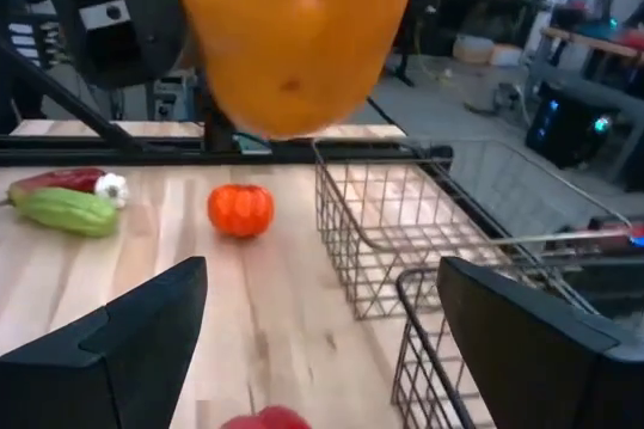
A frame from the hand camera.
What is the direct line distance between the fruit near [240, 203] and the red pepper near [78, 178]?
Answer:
24.2 cm
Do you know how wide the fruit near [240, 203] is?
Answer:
7.7 cm
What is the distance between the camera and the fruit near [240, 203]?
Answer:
46.0 cm
